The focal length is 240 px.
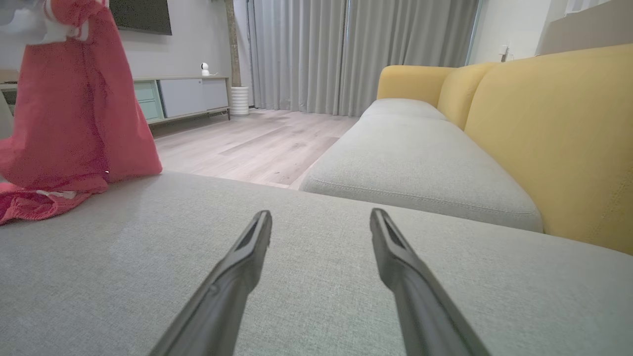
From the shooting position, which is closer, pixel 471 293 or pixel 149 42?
pixel 471 293

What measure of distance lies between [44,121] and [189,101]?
7.834ft

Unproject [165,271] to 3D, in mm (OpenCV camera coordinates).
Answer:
(-154, 75, 245)

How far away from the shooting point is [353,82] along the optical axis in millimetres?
3466

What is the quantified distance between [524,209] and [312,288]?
52.3 cm

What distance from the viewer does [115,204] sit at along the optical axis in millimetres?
367

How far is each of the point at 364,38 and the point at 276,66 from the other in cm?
133.9

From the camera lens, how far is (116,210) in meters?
0.35

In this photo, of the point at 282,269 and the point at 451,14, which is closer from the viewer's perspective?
the point at 282,269

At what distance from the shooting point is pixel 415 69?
7.961 ft

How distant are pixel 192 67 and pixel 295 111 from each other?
1585 millimetres

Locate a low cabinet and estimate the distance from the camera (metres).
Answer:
(183,96), 2.292 metres

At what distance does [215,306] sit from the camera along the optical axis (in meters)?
0.06

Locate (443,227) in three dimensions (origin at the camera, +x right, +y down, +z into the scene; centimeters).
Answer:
(18.1, 4.3, 34.7)

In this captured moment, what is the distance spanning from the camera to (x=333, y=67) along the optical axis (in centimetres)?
346.6

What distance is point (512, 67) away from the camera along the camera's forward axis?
91.8cm

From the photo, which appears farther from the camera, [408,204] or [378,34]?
[378,34]

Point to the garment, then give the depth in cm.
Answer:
(73, 113), 34.3 cm

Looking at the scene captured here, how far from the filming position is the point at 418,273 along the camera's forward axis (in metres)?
0.07
